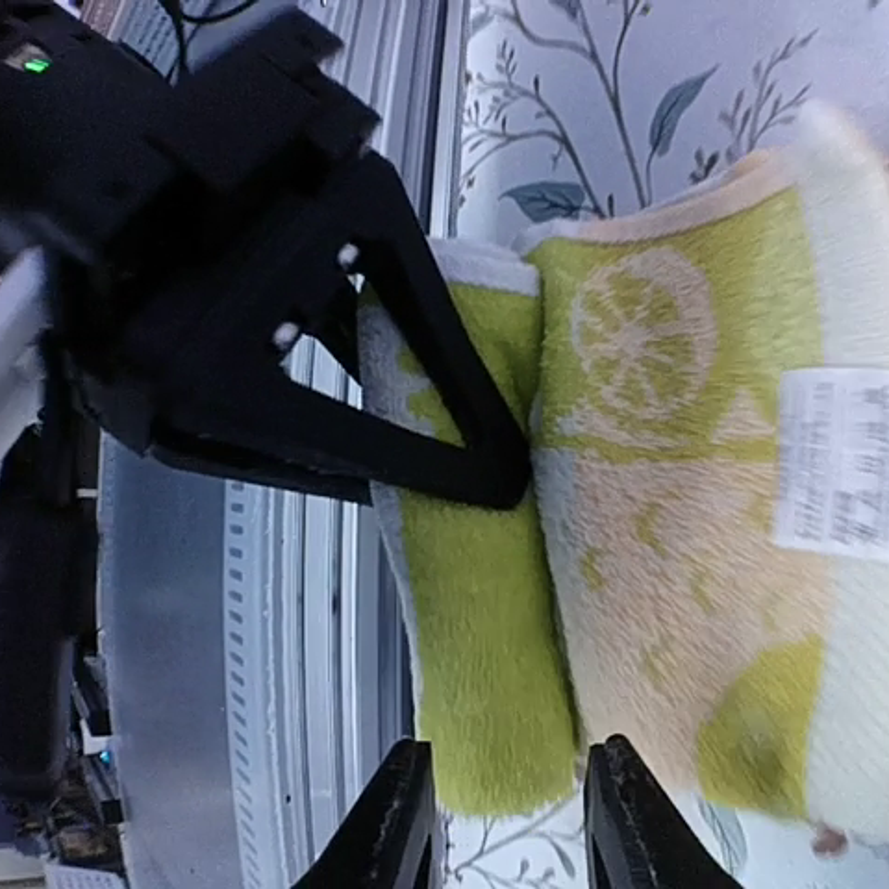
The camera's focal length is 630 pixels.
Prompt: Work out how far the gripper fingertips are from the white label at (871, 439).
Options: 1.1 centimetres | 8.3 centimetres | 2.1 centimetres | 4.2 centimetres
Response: 8.3 centimetres

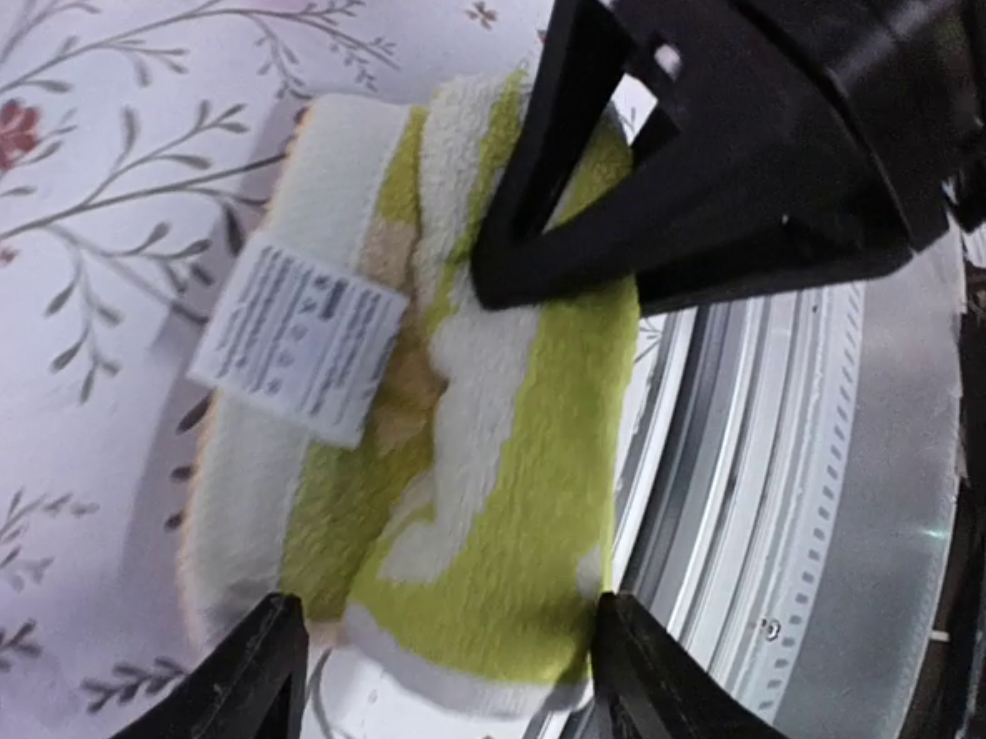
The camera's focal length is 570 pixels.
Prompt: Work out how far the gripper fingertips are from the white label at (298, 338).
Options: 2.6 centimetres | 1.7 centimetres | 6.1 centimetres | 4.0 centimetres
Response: 6.1 centimetres

